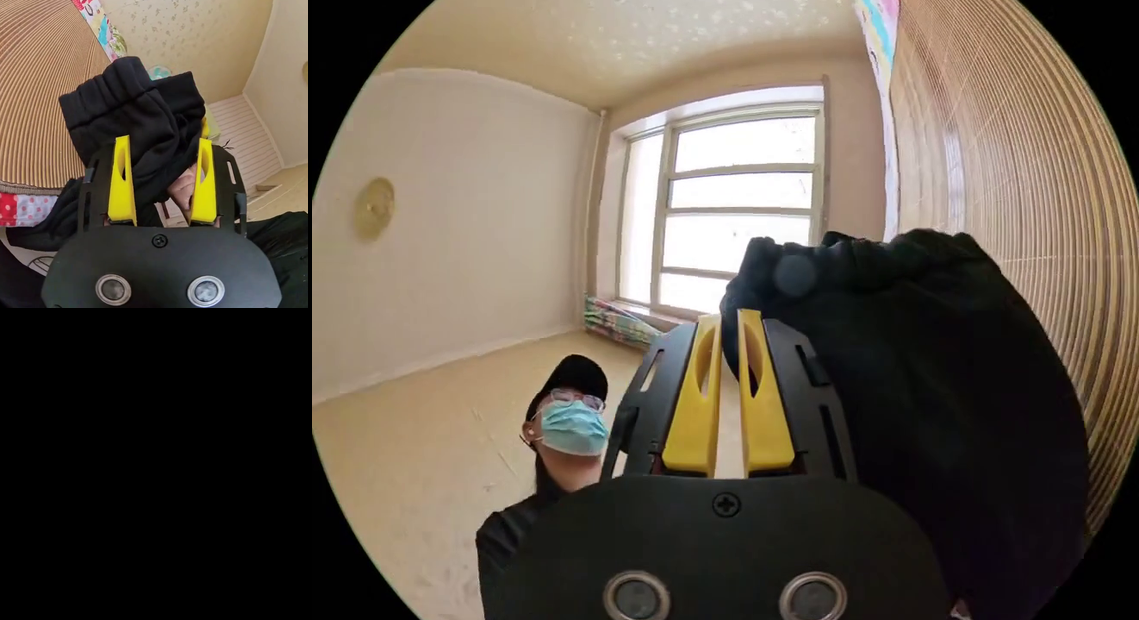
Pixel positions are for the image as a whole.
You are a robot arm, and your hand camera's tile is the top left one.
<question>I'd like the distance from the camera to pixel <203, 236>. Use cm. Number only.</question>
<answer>4.9</answer>
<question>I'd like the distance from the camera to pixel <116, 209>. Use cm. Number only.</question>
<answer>6.9</answer>
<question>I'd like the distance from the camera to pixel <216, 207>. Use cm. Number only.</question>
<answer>6.6</answer>
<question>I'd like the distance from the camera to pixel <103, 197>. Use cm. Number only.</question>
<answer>7.4</answer>
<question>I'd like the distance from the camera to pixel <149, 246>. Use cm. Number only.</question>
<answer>4.8</answer>
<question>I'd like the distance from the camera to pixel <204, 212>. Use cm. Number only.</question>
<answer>6.5</answer>
